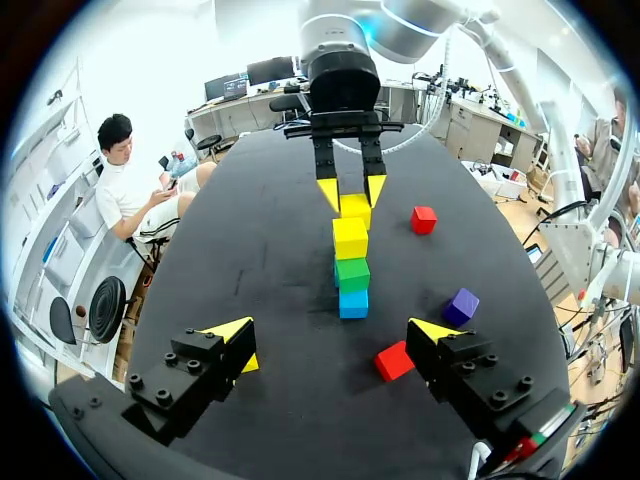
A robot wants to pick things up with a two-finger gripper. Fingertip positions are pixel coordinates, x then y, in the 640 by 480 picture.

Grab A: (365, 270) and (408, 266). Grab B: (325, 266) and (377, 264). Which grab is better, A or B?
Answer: B

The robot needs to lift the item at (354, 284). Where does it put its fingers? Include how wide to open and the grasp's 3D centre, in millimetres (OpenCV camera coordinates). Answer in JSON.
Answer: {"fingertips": [[325, 267], [377, 263]], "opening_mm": 52, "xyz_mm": [22, 21, 208]}

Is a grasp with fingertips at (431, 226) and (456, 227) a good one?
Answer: No

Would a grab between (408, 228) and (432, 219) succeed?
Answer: Yes

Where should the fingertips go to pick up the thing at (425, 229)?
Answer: [[406, 217], [435, 233]]

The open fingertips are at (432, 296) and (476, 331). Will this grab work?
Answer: Yes

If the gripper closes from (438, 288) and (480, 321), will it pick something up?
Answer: Yes

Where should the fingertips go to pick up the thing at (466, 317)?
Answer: [[433, 307], [479, 316]]

